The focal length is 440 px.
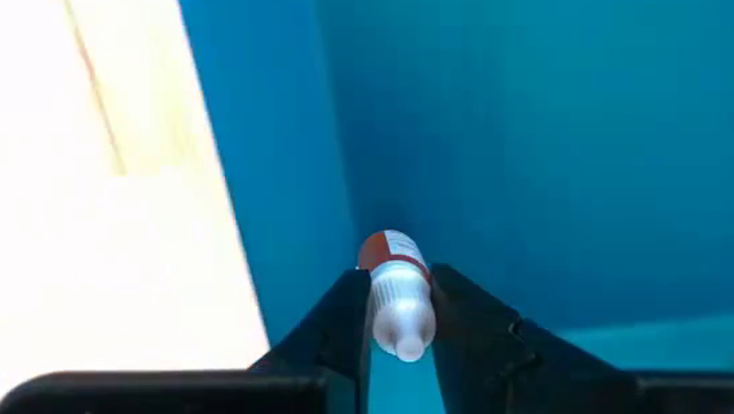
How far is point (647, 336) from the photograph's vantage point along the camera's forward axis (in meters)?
0.147

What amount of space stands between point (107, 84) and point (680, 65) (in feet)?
0.536

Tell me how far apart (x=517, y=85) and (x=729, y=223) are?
7.8cm

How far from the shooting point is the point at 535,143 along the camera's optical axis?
128 millimetres

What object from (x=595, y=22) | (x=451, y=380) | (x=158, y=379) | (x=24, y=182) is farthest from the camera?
(x=24, y=182)

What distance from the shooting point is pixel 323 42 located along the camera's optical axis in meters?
0.122

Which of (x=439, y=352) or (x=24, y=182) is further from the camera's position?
(x=24, y=182)

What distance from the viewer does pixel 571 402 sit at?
4.5cm

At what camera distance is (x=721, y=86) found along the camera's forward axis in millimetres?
121

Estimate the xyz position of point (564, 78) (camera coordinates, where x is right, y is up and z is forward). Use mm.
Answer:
(55, 36, 122)

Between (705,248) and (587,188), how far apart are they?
0.141 ft

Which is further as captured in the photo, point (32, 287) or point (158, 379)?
point (32, 287)

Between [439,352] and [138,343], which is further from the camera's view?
[138,343]

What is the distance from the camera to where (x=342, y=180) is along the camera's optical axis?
134mm

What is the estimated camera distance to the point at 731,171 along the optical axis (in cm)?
12.8

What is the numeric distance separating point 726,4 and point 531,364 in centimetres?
11.6

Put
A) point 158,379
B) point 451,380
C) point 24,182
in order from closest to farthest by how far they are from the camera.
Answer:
point 158,379 < point 451,380 < point 24,182

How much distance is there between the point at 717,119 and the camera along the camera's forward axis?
0.406 feet

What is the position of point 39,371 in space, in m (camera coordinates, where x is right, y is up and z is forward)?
(-0.127, -0.064, 0.164)

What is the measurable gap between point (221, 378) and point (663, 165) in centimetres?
13.9

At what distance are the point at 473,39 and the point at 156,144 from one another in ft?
0.324

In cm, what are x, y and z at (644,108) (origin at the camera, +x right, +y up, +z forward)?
(7.8, 2.8, 12.4)

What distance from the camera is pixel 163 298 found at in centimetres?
15.0
